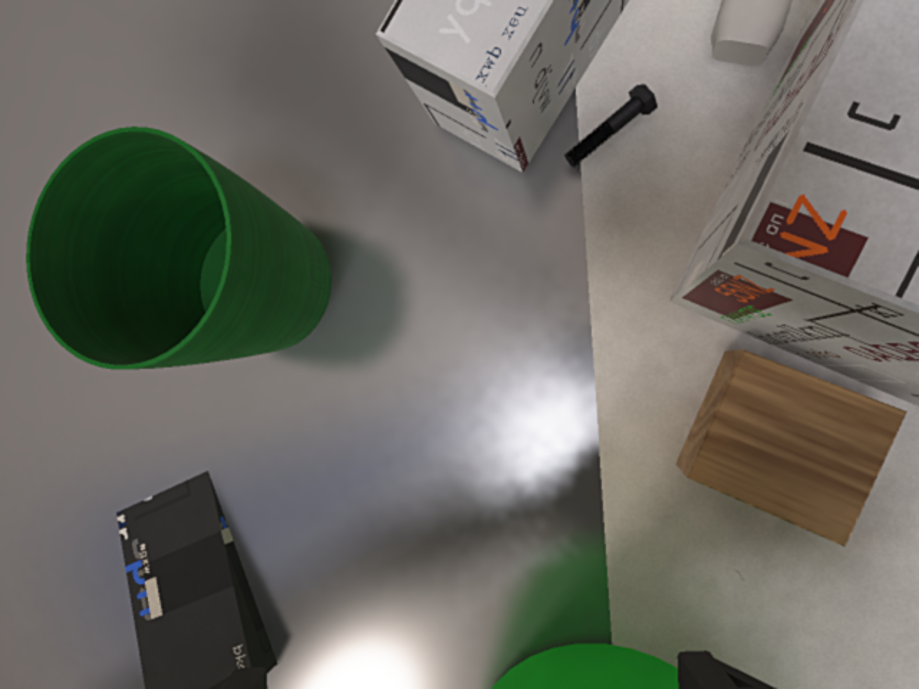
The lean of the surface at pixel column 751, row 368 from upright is 90 deg.
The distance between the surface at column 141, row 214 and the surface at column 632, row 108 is 14.2 cm.
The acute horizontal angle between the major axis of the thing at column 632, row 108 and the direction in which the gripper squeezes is 35 deg.
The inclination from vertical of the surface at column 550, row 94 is 0 deg.
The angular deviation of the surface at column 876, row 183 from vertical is 90 deg.
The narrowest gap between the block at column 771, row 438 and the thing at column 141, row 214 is 11.3 cm.
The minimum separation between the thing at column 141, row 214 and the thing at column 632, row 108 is 7.9 cm.
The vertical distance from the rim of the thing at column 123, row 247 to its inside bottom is 5.5 cm.
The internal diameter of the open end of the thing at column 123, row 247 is 5.5 cm.
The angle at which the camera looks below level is 76 deg.
